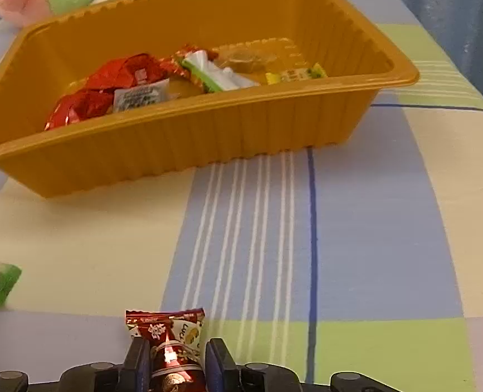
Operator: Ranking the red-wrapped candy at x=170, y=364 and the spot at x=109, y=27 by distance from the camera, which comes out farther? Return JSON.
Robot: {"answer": "spot at x=109, y=27"}
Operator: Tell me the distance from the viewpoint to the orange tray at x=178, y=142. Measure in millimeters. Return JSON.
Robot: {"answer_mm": 239}
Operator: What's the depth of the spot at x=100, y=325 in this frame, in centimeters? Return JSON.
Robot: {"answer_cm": 18.8}
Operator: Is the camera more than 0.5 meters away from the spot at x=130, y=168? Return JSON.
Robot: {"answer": false}
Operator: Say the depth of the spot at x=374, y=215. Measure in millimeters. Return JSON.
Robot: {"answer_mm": 225}
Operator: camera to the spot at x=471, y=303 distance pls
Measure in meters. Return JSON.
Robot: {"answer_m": 0.180}
